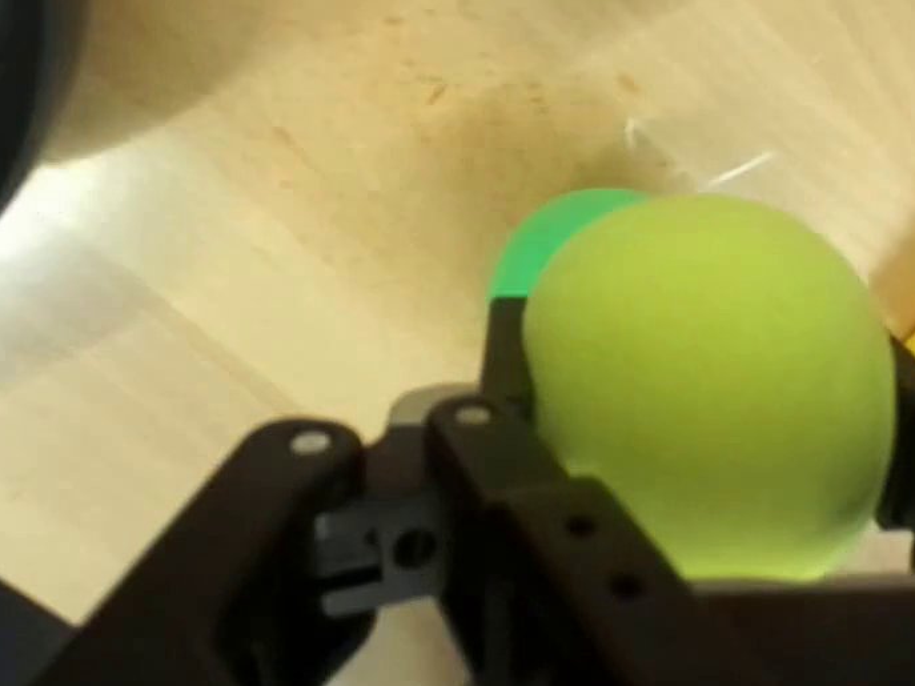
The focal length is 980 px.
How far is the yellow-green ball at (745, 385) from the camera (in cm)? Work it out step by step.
Actual size: about 5.2 cm
Edges: (531, 382), (895, 388)
Apparent size = sqrt((895 - 531)^2 + (388 - 382)^2) = 364 px
Distance from the camera = focal length * actual size / apparent size = 980 * 5.2 / 364 = 14.0 cm
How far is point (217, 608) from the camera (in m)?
0.091
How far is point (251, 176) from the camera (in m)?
0.273
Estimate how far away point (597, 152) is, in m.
0.264
